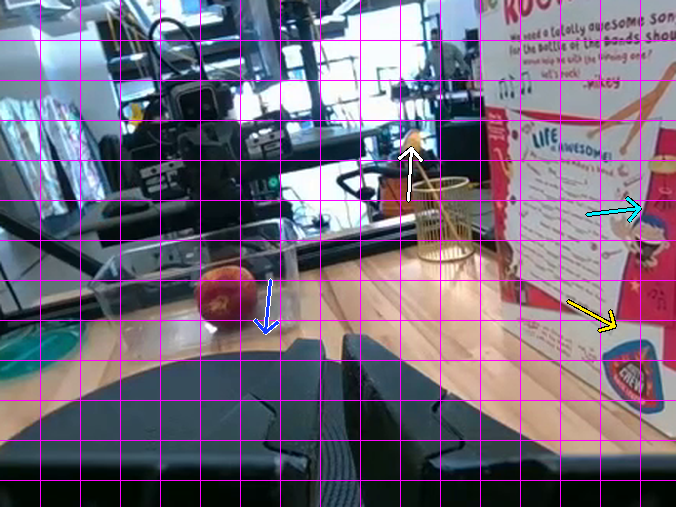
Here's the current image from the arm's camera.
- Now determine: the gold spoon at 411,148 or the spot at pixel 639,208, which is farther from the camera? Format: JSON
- {"answer": "gold spoon at 411,148"}
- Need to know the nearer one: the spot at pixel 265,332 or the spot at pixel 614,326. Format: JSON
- {"answer": "spot at pixel 614,326"}
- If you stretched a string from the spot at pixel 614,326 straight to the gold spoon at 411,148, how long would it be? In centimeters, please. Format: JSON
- {"answer_cm": 48.0}
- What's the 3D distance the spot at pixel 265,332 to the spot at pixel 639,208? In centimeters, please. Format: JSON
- {"answer_cm": 39.3}
